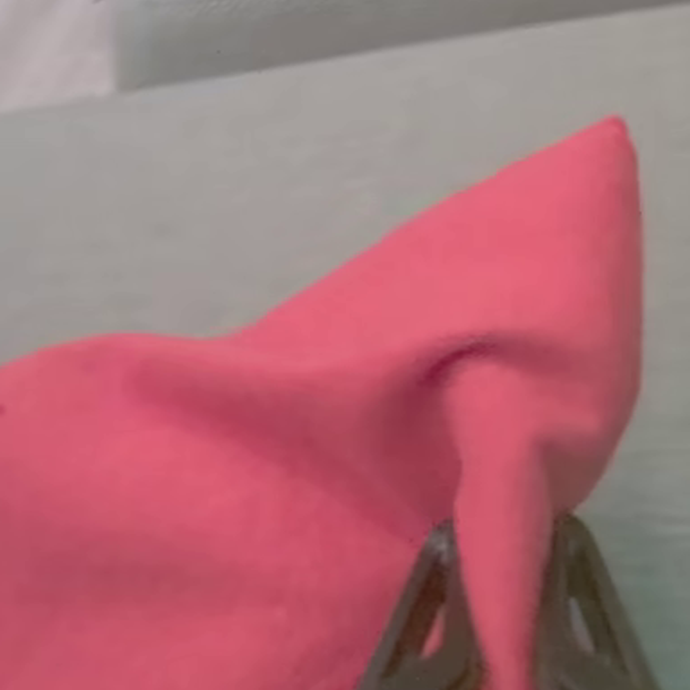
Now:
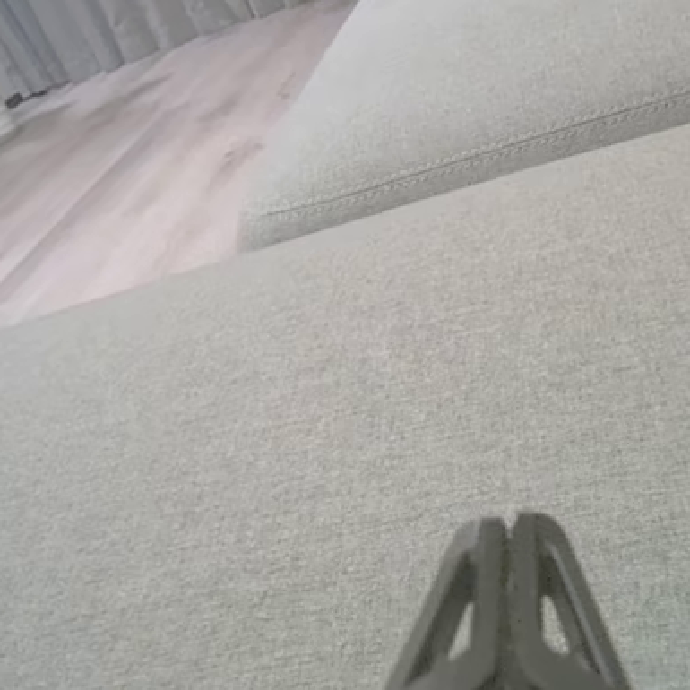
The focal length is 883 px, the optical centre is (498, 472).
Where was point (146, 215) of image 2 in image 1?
out of view
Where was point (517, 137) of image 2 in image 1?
out of view
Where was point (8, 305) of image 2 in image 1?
out of view
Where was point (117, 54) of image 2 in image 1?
out of view
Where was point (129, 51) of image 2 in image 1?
out of view
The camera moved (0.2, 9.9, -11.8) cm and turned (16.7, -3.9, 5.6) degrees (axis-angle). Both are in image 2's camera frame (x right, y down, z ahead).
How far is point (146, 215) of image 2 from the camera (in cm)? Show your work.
Match in image 1: out of view, so can't triangulate
Estimated depth ≈ 185.1 cm
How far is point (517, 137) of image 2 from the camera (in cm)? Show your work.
Match in image 1: out of view, so can't triangulate
Estimated depth ≈ 57.7 cm
